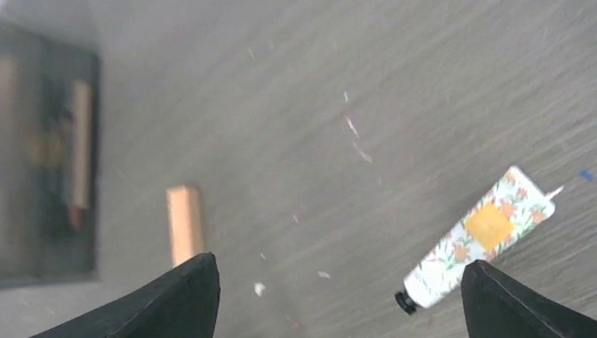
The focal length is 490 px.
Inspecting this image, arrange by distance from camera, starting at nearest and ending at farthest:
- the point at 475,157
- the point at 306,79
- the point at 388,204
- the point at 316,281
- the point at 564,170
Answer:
the point at 564,170 → the point at 475,157 → the point at 388,204 → the point at 316,281 → the point at 306,79

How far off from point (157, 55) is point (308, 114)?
0.20 metres

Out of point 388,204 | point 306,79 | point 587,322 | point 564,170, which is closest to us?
point 587,322

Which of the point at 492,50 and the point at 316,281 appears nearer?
the point at 492,50

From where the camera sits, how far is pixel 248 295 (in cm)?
41.2

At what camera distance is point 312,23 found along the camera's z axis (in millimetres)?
408

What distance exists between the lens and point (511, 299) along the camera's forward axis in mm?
101

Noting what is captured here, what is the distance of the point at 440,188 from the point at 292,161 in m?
0.13

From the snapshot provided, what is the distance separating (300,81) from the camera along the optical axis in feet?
1.34

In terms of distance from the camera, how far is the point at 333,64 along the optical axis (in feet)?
1.28

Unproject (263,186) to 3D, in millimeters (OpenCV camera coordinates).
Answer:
(-28, 15, 416)

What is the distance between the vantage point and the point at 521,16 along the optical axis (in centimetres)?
31.3

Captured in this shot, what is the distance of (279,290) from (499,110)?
0.22 m

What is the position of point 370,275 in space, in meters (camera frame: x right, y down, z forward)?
(0.053, 0.078, 0.350)

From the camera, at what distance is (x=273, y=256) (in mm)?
401

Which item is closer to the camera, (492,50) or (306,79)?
(492,50)

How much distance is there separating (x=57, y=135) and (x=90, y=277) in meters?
0.15

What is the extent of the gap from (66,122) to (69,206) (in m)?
0.09

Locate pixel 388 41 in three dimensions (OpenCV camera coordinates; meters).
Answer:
(0.067, -0.093, 0.366)

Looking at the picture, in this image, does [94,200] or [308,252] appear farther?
[94,200]

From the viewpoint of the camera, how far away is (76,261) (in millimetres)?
519

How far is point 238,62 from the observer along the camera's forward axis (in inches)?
17.68

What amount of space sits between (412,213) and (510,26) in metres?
0.14
